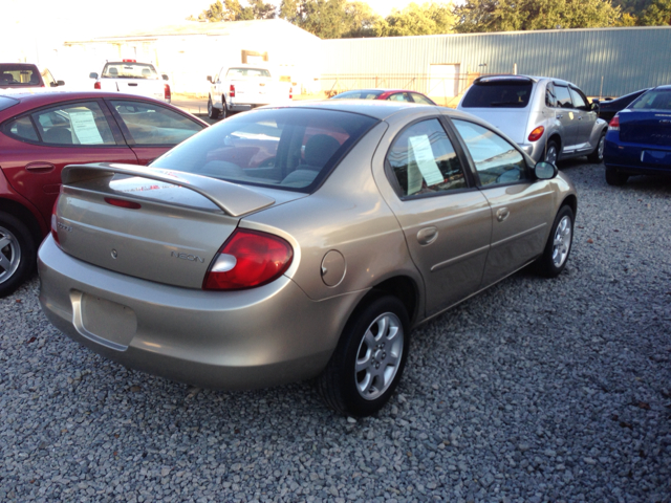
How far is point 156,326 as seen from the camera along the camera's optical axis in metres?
2.36

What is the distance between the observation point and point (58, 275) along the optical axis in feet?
8.89

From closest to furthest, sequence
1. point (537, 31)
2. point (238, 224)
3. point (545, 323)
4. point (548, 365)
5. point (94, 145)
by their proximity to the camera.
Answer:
point (238, 224), point (548, 365), point (545, 323), point (94, 145), point (537, 31)

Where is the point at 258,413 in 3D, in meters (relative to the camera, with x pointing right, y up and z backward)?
(-0.41, -0.86, -2.95)

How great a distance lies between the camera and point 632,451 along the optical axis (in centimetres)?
266

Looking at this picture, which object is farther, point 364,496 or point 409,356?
point 409,356

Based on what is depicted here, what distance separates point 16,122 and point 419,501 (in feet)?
13.5

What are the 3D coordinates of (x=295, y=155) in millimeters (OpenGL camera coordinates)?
(-220, 522, -3018)

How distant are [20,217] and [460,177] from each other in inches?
133

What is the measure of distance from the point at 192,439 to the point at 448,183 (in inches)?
79.4

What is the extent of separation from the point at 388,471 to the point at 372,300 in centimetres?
79

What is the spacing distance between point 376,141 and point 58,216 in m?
1.70

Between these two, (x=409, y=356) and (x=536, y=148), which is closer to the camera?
(x=409, y=356)

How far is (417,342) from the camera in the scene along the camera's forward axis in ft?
12.4

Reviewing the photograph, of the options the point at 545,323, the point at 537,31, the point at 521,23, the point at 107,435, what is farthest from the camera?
the point at 521,23

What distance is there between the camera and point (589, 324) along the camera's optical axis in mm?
4082

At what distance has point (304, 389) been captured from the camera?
3.19 m

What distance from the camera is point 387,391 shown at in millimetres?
2957

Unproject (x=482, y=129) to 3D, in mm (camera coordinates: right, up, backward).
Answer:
(1033, 857, -3889)

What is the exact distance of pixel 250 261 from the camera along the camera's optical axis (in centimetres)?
226

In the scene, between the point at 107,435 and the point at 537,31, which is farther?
the point at 537,31

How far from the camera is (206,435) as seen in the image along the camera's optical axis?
108 inches

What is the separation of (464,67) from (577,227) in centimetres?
3363
